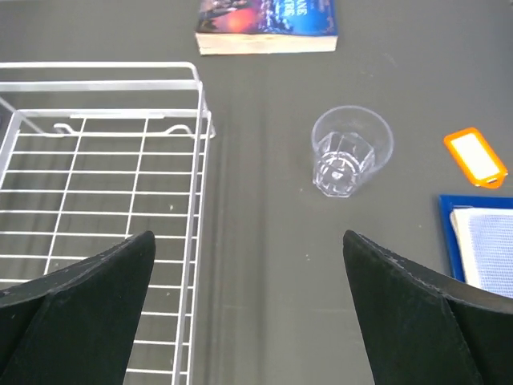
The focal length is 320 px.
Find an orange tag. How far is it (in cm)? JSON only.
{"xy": [469, 147], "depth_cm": 40.9}
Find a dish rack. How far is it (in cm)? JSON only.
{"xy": [104, 164], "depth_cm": 43.1}
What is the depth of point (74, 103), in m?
0.472
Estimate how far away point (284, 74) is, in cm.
47.0
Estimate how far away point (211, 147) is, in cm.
43.2
